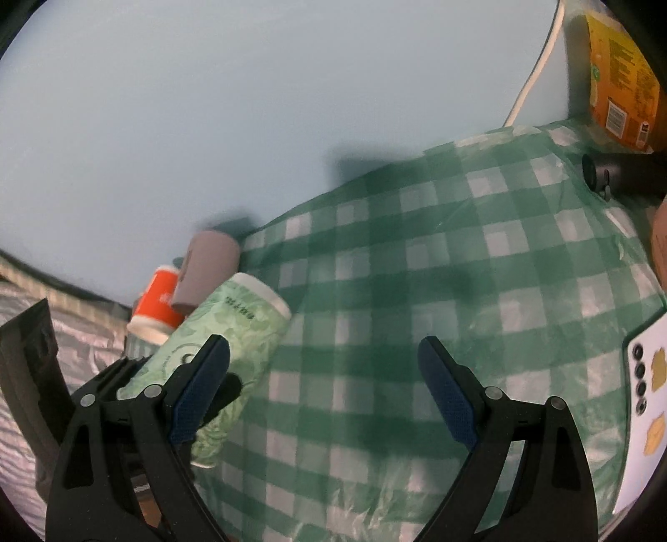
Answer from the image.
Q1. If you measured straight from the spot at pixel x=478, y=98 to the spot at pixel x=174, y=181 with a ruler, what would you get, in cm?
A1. 32.7 cm

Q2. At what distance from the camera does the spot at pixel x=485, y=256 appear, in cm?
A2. 17.2 cm

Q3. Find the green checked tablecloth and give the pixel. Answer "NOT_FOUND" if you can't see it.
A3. x=416, y=292

